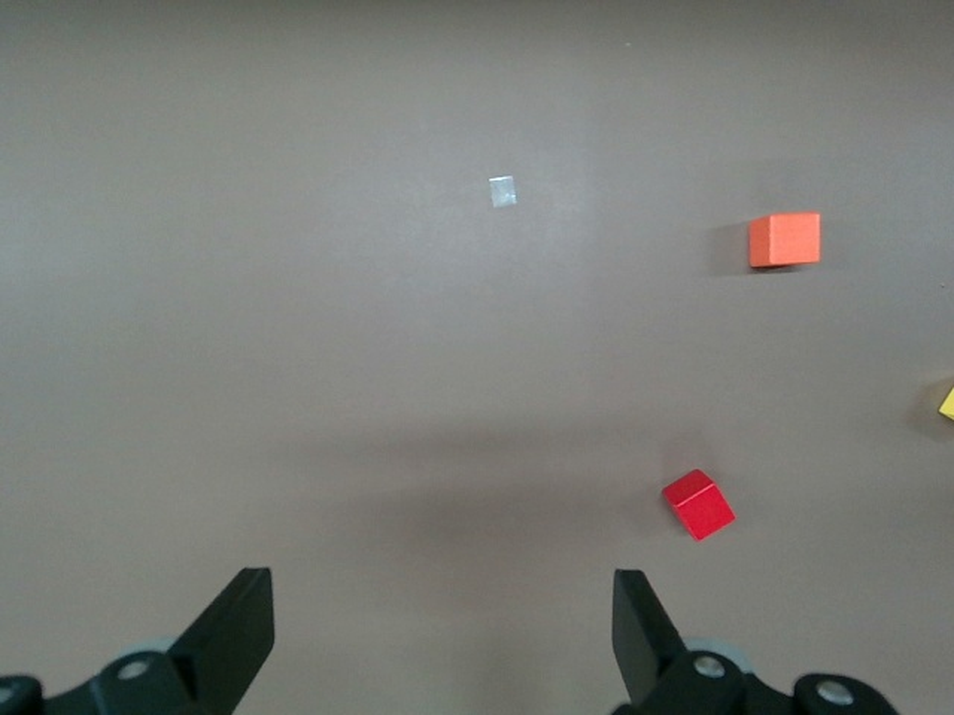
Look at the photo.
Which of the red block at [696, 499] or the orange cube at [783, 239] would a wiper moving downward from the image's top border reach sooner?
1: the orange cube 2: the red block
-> 1
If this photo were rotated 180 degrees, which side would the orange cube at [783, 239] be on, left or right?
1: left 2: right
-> 1
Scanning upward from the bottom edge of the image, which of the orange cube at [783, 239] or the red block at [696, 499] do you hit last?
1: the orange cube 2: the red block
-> 1
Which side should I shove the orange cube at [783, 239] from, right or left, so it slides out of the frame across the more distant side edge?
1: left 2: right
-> 2
